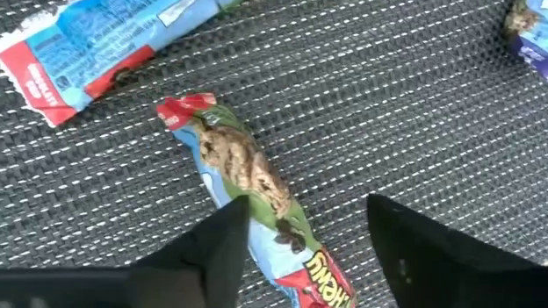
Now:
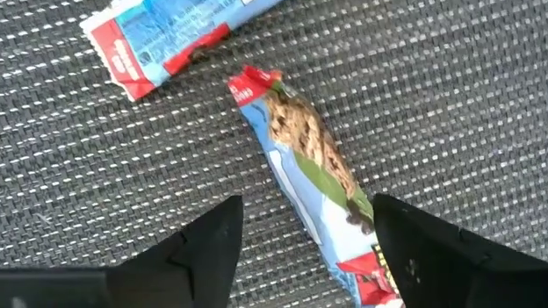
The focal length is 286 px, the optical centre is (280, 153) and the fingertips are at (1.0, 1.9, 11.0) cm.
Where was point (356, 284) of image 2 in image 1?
[297, 296]
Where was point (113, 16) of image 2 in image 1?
[23, 38]
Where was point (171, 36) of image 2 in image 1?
[90, 59]
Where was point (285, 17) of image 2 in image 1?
[214, 36]
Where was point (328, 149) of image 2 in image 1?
[257, 171]
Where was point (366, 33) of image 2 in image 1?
[295, 49]
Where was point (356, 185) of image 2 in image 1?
[292, 201]
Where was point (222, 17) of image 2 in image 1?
[143, 40]
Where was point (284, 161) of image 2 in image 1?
[215, 184]
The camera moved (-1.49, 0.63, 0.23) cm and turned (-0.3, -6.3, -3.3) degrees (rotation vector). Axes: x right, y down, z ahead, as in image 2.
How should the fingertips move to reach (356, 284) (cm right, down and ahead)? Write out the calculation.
Match in image 1: (297, 296)
Lens distortion: small
Without the rotation = (297, 296) rotated by (0.3, 6.3, 3.3) degrees = (320, 297)
Shift in x = 320 - 356 = -36 px
Pixels from centre = 320 - 280 = 40 px
Depth = (focal length × move right - pixels from centre × move ahead) / shift = (286 × (-1.49) - 40 × 0.23) / (-36) = (-426.14 - 9.2) / (-36) = -435.34 / (-36) = 12.1 cm
Right of the camera = (x - centre x) × depth / focal length = (356 - 280) × 12.1 / 286 = 3.2 cm
Down from the camera = (y - centre y) × depth / focal length = (284 - 153) × 12.1 / 286 = 5.5 cm
Offset = (right, down, depth) - fingertips = (3.2, 5.5, 12.1) - (1.0, 1.9, 11.0) = (2.2, 3.6, 1.1) cm
Between the fingers? no
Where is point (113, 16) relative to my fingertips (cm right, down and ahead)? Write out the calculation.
Match in image 1: (23, 38)
Lens distortion: small
Without the rotation = (23, 38) rotated by (0.3, 6.3, 3.3) degrees = (81, 33)
Shift in x = 81 - 113 = -32 px
Pixels from centre = 81 - 280 = -199 px
Depth = (focal length × move right - pixels from centre × move ahead) / shift = (286 × (-1.49) - (-199) × 0.23) / (-32) = (-426.14 - (-45.77)) / (-32) = -380.37 / (-32) = 11.9 cm
Right of the camera = (x - centre x) × depth / focal length = (113 - 280) × 11.9 / 286 = -6.9 cm
Down from the camera = (y - centre y) × depth / focal length = (16 - 153) × 11.9 / 286 = -5.7 cm
Offset = (right, down, depth) - fingertips = (-6.9, -5.7, 11.9) - (1.0, 1.9, 11.0) = (-7.9, -7.6, 0.9) cm
Between the fingers? no
